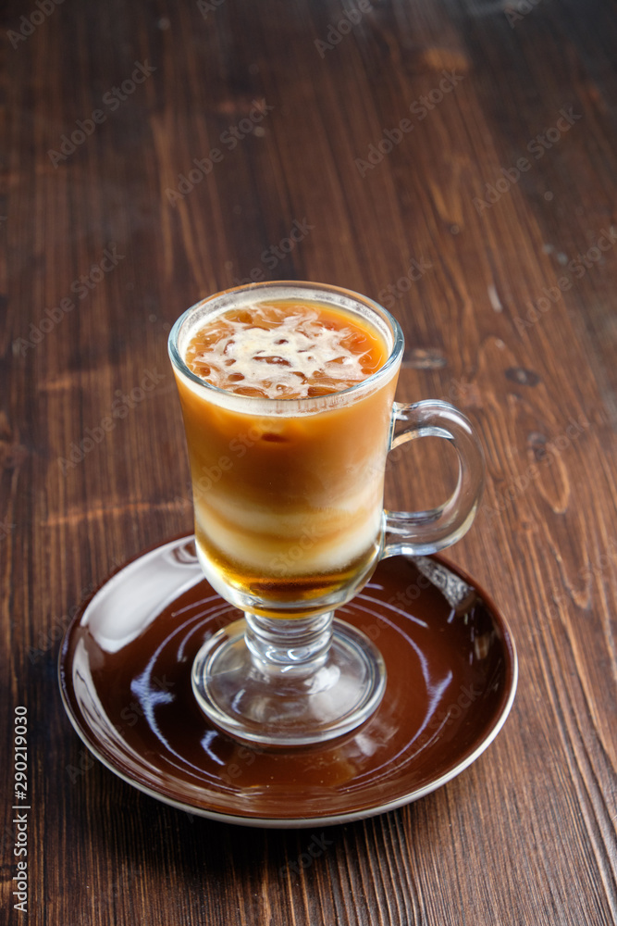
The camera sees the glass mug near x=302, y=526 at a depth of 19.3 in.
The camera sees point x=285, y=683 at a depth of 21.0 in.
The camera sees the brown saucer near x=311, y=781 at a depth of 19.2 in.
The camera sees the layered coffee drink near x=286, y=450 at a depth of 18.6 in.
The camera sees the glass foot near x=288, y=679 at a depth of 21.1 in.
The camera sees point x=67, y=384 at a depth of 27.8 in.
